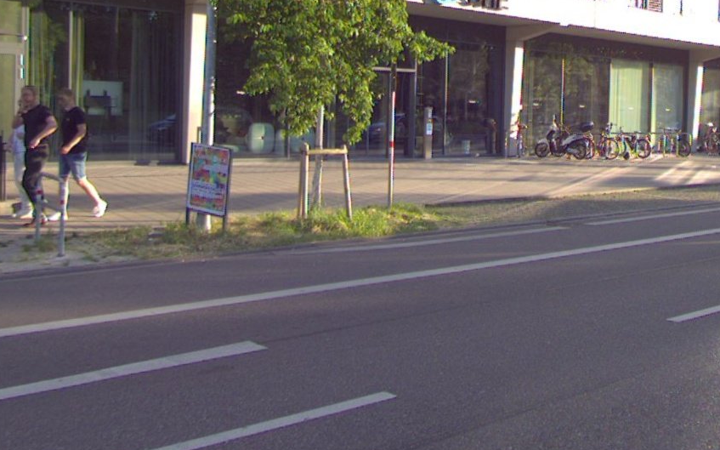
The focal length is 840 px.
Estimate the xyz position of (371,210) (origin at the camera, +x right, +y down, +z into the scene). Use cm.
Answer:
(19, -24, 1359)

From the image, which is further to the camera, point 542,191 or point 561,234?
point 542,191

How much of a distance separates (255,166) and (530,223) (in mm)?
8328

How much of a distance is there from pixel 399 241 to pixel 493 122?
1725cm

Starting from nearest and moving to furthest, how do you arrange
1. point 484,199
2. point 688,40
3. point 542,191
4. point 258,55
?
point 258,55, point 484,199, point 542,191, point 688,40

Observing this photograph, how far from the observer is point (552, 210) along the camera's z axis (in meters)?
15.1

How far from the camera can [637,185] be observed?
63.0ft

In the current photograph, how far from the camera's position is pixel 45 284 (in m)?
8.61

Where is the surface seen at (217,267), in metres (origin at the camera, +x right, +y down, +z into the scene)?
(-1.55, 0.43, 9.46)

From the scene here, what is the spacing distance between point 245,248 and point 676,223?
23.5 feet

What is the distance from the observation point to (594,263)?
31.6 ft

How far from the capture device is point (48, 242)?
10.3m

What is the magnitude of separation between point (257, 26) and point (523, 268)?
4825 mm

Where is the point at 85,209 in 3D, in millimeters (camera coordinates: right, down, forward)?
(-4103, -250, 13024)

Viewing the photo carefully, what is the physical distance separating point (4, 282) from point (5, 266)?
597 millimetres

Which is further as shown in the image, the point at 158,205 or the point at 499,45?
the point at 499,45

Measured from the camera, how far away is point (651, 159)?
27.0m

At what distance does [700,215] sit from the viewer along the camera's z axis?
14807 mm

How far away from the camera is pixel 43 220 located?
11653mm

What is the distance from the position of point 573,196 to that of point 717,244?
5.99 metres

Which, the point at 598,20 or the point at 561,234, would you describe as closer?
the point at 561,234

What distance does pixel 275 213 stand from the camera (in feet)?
42.9

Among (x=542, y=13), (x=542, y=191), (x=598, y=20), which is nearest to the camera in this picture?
(x=542, y=191)
